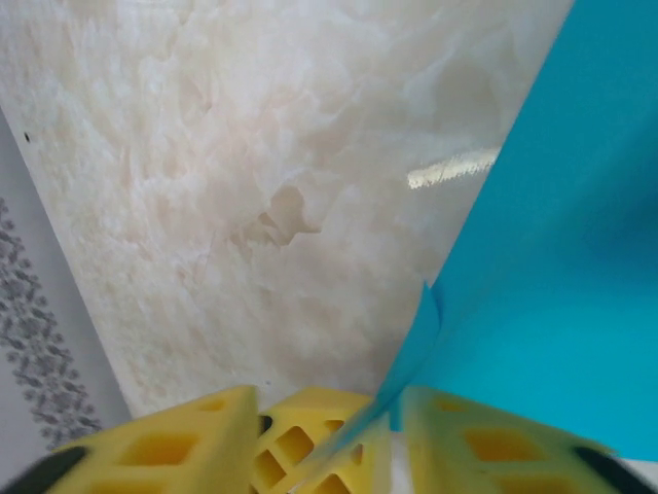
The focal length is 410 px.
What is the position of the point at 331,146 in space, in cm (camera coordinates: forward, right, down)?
(17.0, 0.1, -4.4)

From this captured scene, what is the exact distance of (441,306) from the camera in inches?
6.20

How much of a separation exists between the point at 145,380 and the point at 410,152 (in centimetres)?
45.0

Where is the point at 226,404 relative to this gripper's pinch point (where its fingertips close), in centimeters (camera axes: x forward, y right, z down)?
(-1.4, -2.1, -0.5)

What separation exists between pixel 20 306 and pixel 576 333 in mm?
653

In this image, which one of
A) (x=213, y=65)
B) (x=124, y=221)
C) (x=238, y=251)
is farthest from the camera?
(x=124, y=221)

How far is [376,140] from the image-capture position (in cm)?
15.4

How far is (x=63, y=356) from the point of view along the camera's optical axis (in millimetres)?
568

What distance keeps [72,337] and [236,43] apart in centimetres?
55.0

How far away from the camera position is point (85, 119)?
0.345m

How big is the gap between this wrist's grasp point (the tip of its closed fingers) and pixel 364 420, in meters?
0.050

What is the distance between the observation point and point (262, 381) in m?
0.276

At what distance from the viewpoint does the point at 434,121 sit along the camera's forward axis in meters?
0.137

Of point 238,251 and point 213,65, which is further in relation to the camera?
point 238,251

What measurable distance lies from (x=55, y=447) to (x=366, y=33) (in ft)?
2.207

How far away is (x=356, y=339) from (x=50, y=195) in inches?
19.27

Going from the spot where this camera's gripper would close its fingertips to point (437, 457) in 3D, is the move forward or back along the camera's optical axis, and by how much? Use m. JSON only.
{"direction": "back", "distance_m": 0.028}

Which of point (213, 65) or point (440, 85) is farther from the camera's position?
point (213, 65)

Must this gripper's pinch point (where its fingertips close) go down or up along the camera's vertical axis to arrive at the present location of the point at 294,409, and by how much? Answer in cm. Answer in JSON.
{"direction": "down", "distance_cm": 2.1}

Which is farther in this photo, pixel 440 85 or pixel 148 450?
pixel 440 85

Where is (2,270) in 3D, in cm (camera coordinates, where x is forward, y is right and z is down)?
(53.5, -43.7, 2.5)

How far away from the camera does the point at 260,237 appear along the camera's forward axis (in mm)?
224

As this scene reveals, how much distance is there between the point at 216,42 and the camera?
199 mm

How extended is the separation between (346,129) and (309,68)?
30 mm

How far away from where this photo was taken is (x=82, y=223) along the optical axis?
44.5 centimetres

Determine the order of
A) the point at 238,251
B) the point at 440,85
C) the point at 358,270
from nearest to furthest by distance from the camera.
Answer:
the point at 440,85 → the point at 358,270 → the point at 238,251

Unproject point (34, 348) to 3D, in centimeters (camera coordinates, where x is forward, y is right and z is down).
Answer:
(55.0, -40.6, 13.3)
